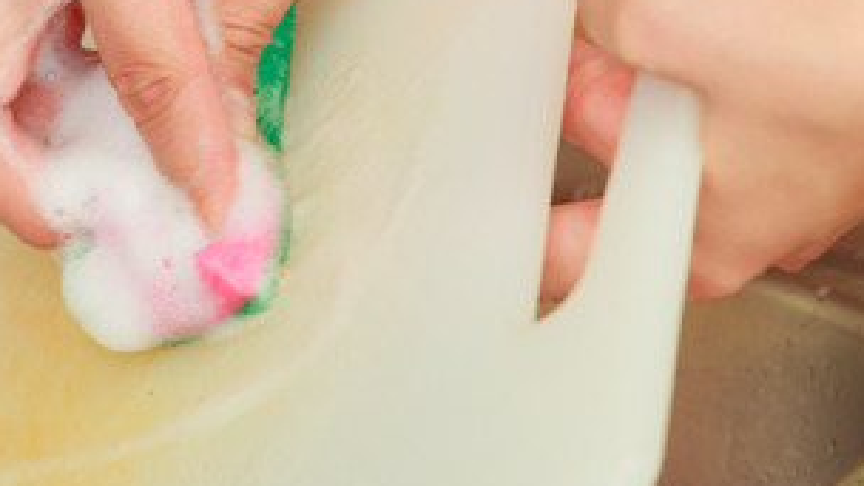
Hey, how wide's the sponge at (152, 217)?

Approx. 0.057 meters

What's the as-the-crow-flies distance from the sponge at (152, 217) to the cutting board at (277, 430)?

Approx. 0.062 meters

distance from camera to the sponge at (152, 217)?

Approx. 1.064 meters

